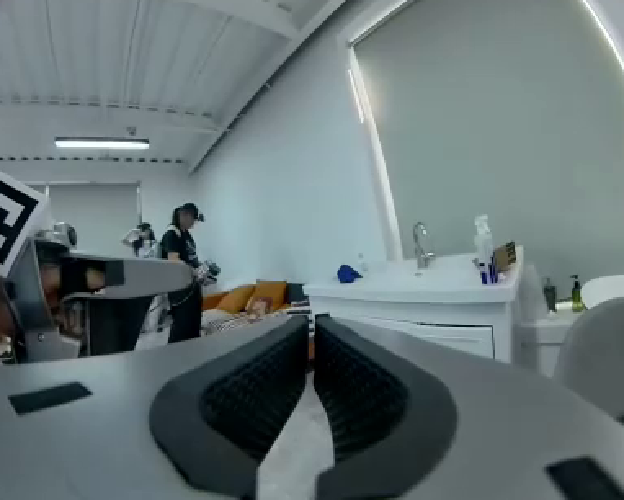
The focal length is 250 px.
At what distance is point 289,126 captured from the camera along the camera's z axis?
2.107 metres

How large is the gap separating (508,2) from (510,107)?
0.684m

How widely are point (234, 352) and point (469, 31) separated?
1.879m

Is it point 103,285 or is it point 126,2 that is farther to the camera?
point 126,2

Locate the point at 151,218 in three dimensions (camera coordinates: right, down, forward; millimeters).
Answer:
(-2901, -466, 3939)

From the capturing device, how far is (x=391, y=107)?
150.0 centimetres

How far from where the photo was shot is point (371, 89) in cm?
157.8

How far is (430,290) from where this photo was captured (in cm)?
87.9

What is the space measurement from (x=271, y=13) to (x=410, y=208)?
1885mm

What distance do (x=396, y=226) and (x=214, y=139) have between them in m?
3.011

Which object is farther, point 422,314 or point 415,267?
point 415,267

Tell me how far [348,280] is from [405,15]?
6.292ft

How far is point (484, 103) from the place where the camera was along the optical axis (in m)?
1.062

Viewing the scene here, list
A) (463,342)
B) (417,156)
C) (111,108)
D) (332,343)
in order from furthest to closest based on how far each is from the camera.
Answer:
(111,108) → (417,156) → (463,342) → (332,343)

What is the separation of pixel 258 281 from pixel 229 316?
1.681 ft

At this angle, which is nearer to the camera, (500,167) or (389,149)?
(500,167)

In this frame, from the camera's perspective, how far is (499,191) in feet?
3.743

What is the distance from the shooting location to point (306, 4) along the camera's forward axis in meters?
1.381

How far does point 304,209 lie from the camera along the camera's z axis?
6.952 feet

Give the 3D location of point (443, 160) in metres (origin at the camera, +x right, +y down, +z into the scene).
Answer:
(0.821, -0.519, 1.331)

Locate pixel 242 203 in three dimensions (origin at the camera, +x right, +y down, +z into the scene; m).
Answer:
(-0.883, -0.569, 2.991)

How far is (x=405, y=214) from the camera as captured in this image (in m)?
1.600

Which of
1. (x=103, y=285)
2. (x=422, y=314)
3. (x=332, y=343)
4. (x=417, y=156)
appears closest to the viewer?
(x=332, y=343)
